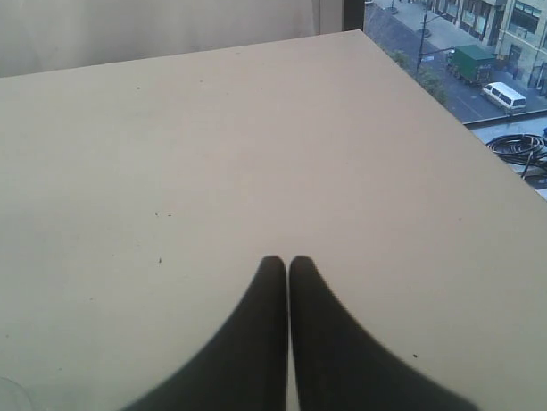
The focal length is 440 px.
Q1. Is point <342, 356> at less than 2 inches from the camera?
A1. no

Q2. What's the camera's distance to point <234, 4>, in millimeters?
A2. 739 millimeters

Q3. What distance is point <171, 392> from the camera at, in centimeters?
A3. 6.3 centimeters

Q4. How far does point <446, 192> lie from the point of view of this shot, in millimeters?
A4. 412 millimeters

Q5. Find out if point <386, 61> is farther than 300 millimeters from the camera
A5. yes

